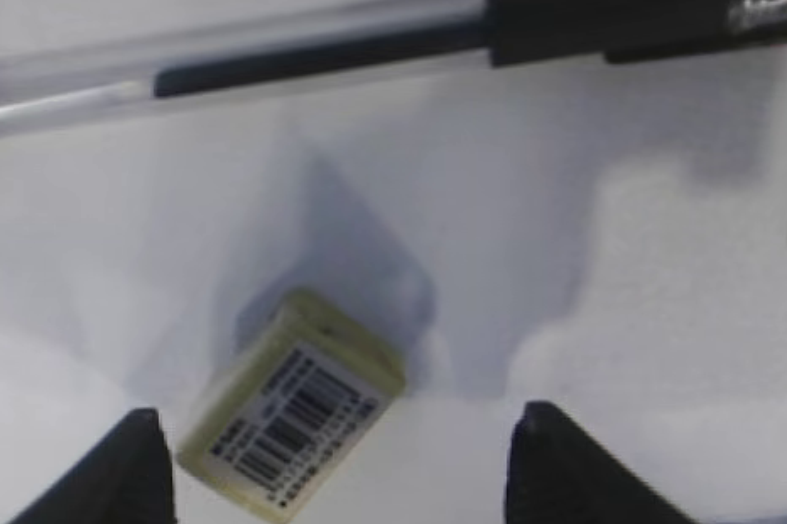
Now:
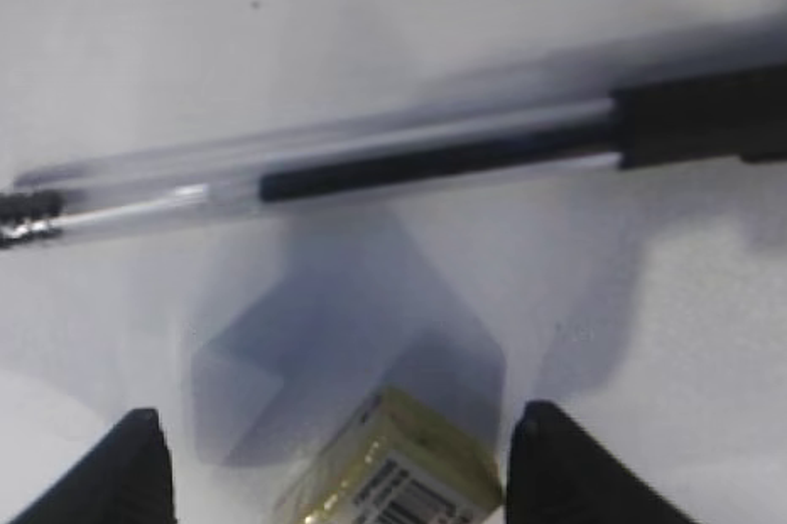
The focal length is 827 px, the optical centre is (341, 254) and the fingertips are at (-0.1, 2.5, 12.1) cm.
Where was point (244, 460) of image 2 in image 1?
[162, 359]
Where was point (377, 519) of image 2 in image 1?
[285, 409]
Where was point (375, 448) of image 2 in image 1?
[282, 339]
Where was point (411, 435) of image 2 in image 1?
[315, 325]
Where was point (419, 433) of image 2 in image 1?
[323, 323]
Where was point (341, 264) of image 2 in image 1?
[240, 161]
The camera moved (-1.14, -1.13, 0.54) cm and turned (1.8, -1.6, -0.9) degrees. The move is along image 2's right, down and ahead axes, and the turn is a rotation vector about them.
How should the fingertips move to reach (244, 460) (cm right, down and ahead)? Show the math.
In image 1: (162, 359)
Lens distortion: small
Without the rotation = (162, 359) rotated by (-1.8, 1.6, 0.9) degrees = (183, 382)
Shift in y = 382 − 460 = -78 px
Pixels from centre = 382 − 254 = 128 px
Depth = (focal length × move down − pixels from centre × move ahead) ÷ shift = (827 × (-1.13) − 128 × 0.54) ÷ (-78) = (-934.51 − 69.12) ÷ (-78) = -1003.63 ÷ (-78) = 12.9 cm
Right of the camera = (x − centre x) × depth ÷ focal length = (244 − 341) × 12.9 ÷ 827 = -1.5 cm
Down from the camera = (y − centre y) × depth ÷ focal length = (460 − 254) × 12.9 ÷ 827 = 3.2 cm
From the fingertips = (right, down, depth) − fingertips = (-1.5, 3.2, 12.9) − (-0.1, 2.5, 12.1) = (-1.4, 0.7, 0.8) cm
Between the fingers? yes
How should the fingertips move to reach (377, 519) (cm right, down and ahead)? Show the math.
In image 1: (285, 409)
Lens distortion: small
Without the rotation = (285, 409) rotated by (-1.8, 1.6, 0.9) degrees = (305, 435)
Shift in y = 435 − 519 = -84 px
Pixels from centre = 435 − 254 = 181 px
Depth = (focal length × move down − pixels from centre × move ahead) ÷ shift = (827 × (-1.13) − 181 × 0.54) ÷ (-84) = (-934.51 − 97.74) ÷ (-84) = -1032.25 ÷ (-84) = 12.3 cm
Right of the camera = (x − centre x) × depth ÷ focal length = (377 − 341) × 12.3 ÷ 827 = 0.5 cm
Down from the camera = (y − centre y) × depth ÷ focal length = (519 − 254) × 12.3 ÷ 827 = 3.9 cm
From the fingertips = (right, down, depth) − fingertips = (0.5, 3.9, 12.3) − (-0.1, 2.5, 12.1) = (0.6, 1.4, 0.2) cm
Between the fingers? maybe
